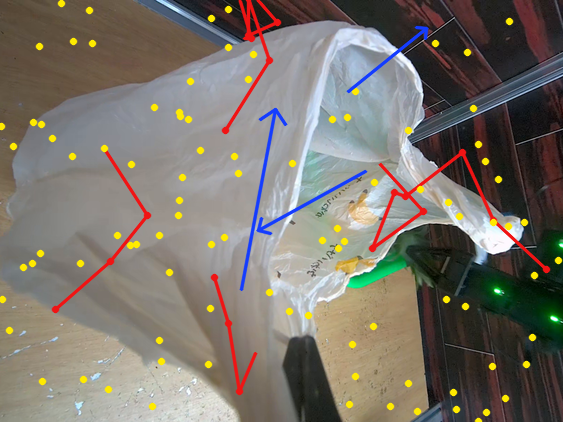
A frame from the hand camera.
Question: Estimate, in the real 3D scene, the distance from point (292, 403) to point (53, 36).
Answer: 44.7cm

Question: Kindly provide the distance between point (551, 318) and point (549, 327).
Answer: 1.0cm

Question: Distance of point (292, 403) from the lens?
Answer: 6.3cm

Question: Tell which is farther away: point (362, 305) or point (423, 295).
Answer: Point (423, 295)

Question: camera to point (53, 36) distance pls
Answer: 31.0cm

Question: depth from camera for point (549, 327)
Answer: 25.3cm

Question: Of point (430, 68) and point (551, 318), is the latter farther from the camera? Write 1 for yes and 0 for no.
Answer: 0

